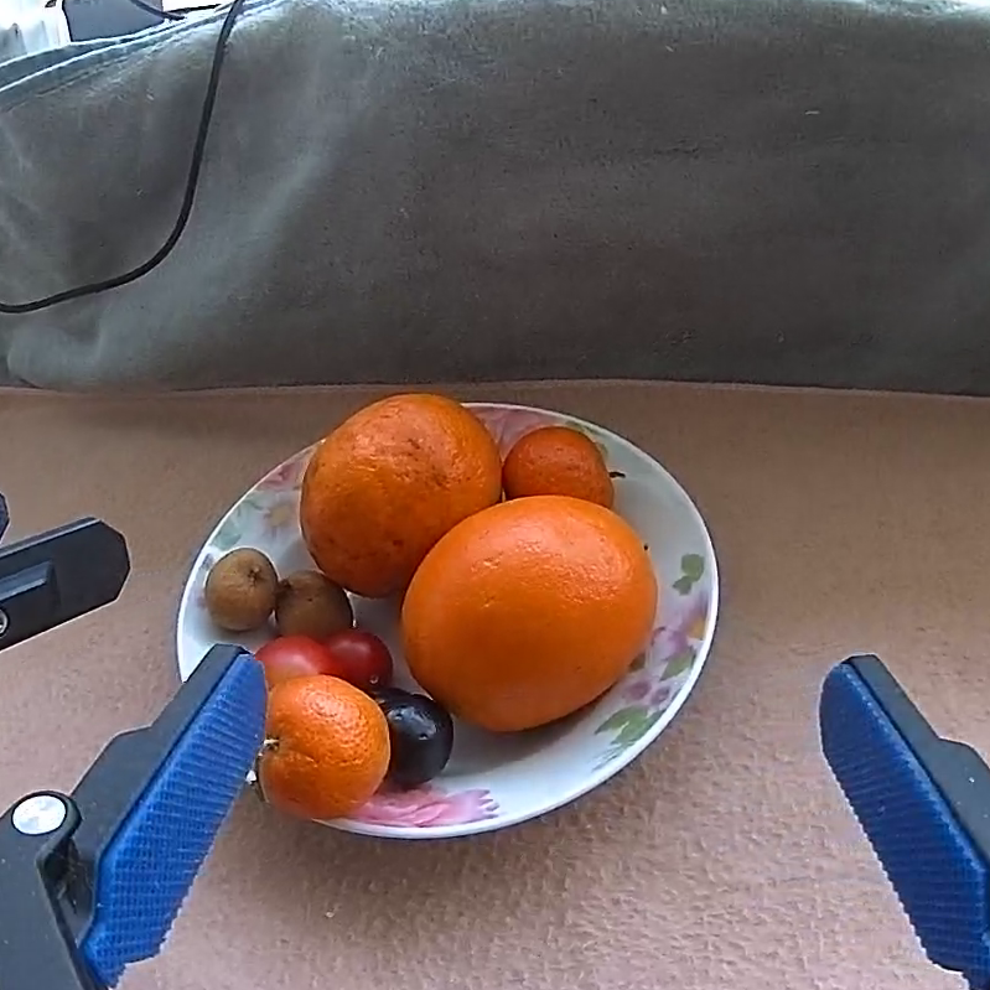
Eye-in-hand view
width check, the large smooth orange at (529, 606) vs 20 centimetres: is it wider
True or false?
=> false
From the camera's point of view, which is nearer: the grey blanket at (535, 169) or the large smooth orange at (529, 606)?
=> large smooth orange
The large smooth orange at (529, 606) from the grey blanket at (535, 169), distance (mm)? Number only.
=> 161
